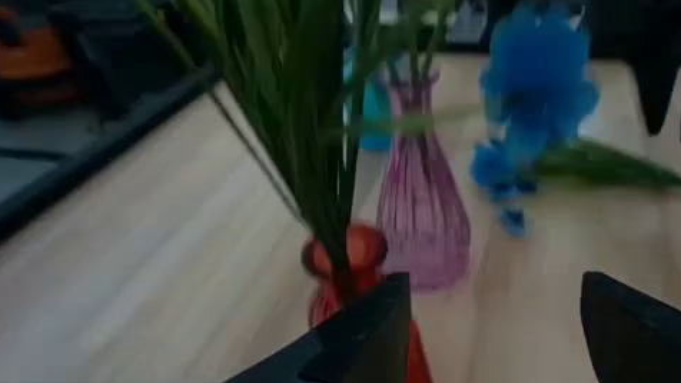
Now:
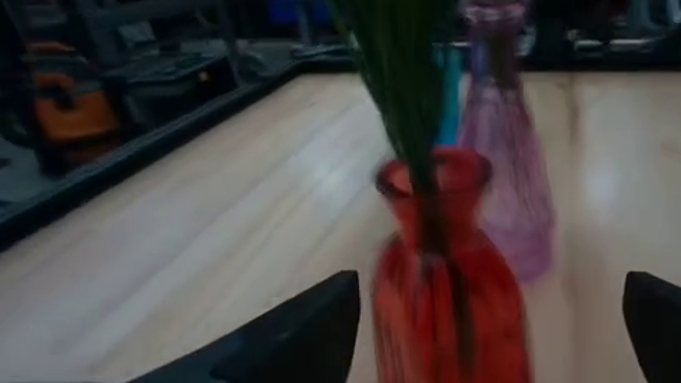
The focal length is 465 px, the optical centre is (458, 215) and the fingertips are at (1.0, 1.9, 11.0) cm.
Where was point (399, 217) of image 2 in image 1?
[323, 283]
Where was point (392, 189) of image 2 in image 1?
[314, 269]
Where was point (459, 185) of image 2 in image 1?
[364, 260]
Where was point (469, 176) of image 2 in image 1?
[372, 252]
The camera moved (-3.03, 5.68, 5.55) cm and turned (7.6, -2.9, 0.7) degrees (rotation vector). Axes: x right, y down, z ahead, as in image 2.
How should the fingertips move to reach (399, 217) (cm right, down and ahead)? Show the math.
Match in image 1: (323, 283)
Lens distortion: small
Without the rotation = (323, 283) rotated by (-7.6, 2.9, -0.7) degrees = (346, 348)
Shift in y = 348 - 217 = 131 px
Pixels from centre = 348 - 215 = 133 px
Depth = (focal length * move down - pixels from centre * move ahead) / shift = (465 * 5.68 - 133 * 5.55) / 131 = (2641.2 - 738.15) / 131 = 1903.05 / 131 = 14.5 cm
Right of the camera = (x - centre x) * depth / focal length = (399 - 458) * 14.5 / 465 = -1.8 cm
Down from the camera = (y - centre y) * depth / focal length = (217 - 215) * 14.5 / 465 = 0.1 cm
Offset = (right, down, depth) - fingertips = (-1.8, 0.1, 14.5) - (1.0, 1.9, 11.0) = (-2.8, -1.8, 3.5) cm
Between the fingers? no
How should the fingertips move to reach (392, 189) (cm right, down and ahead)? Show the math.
Match in image 1: (314, 269)
Lens distortion: small
Without the rotation = (314, 269) rotated by (-7.6, 2.9, -0.7) degrees = (337, 333)
Shift in y = 333 - 189 = 144 px
Pixels from centre = 333 - 215 = 118 px
Depth = (focal length * move down - pixels from centre * move ahead) / shift = (465 * 5.68 - 118 * 5.55) / 144 = (2641.2 - 654.9) / 144 = 1986.3 / 144 = 13.8 cm
Right of the camera = (x - centre x) * depth / focal length = (392 - 458) * 13.8 / 465 = -2.0 cm
Down from the camera = (y - centre y) * depth / focal length = (189 - 215) * 13.8 / 465 = -0.8 cm
Offset = (right, down, depth) - fingertips = (-2.0, -0.8, 13.8) - (1.0, 1.9, 11.0) = (-3.0, -2.7, 2.8) cm
Between the fingers? no
